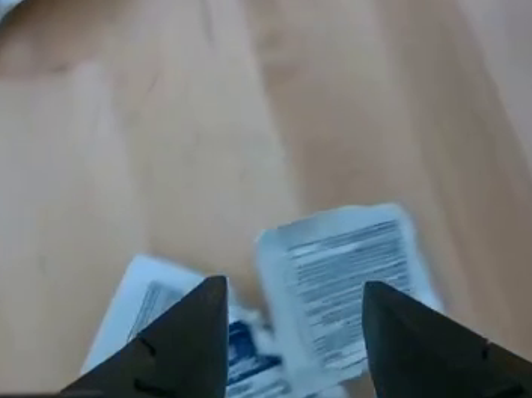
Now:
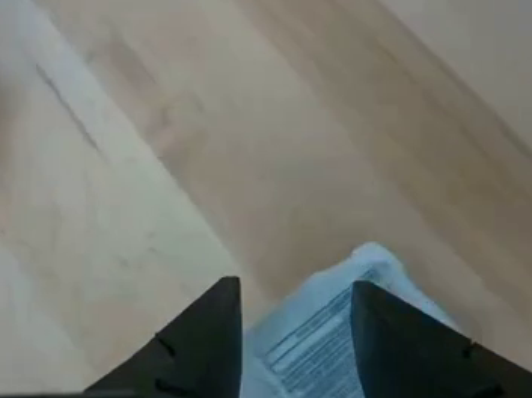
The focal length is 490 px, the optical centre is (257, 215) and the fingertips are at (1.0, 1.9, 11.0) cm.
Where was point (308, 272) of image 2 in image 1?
[340, 202]
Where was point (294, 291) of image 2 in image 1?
[326, 210]
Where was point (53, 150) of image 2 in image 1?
[175, 23]
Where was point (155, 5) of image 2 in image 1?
out of view
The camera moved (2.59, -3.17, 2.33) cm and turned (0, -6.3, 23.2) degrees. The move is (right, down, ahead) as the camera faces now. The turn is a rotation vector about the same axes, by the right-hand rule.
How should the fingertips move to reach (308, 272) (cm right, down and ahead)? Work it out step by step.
Match in image 1: (340, 202)
Lens distortion: small
Corrected for the turn = (340, 202) rotated by (0, 6.3, -23.2) degrees = (383, 158)
Parallax in y = 158 - 272 = -114 px
Pixels from centre = 158 - 215 = -57 px
Depth = (focal length · move down - pixels from centre · move ahead) / parallax = (490 · (-3.17) - (-57) · 2.33) / (-114) = (-1553.3 - (-132.81)) / (-114) = -1420.49 / (-114) = 12.5 cm
Right of the camera = (x - centre x) · depth / focal length = (308 - 257) · 12.5 / 490 = 1.3 cm
Down from the camera = (y - centre y) · depth / focal length = (272 - 215) · 12.5 / 490 = 1.5 cm
Offset = (right, down, depth) - fingertips = (1.3, 1.5, 12.5) - (1.0, 1.9, 11.0) = (0.3, -0.4, 1.5) cm
Is that point where the fingertips would close? no
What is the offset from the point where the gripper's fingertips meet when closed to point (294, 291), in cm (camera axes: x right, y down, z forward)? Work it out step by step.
Match in image 1: (326, 210)
Lens distortion: small
Corrected for the turn = (326, 210) rotated by (0, 6.3, -23.2) degrees = (373, 172)
Parallax in y = 172 - 291 = -119 px
Pixels from centre = 172 - 215 = -43 px
Depth = (focal length · move down - pixels from centre · move ahead) / parallax = (490 · (-3.17) - (-43) · 2.33) / (-119) = (-1553.3 - (-100.19)) / (-119) = -1453.11 / (-119) = 12.2 cm
Right of the camera = (x - centre x) · depth / focal length = (294 - 257) · 12.2 / 490 = 0.9 cm
Down from the camera = (y - centre y) · depth / focal length = (291 - 215) · 12.2 / 490 = 1.9 cm
Offset = (right, down, depth) - fingertips = (0.9, 1.9, 12.2) - (1.0, 1.9, 11.0) = (-0.1, 0.0, 1.2) cm
Is that point where the fingertips would close? maybe
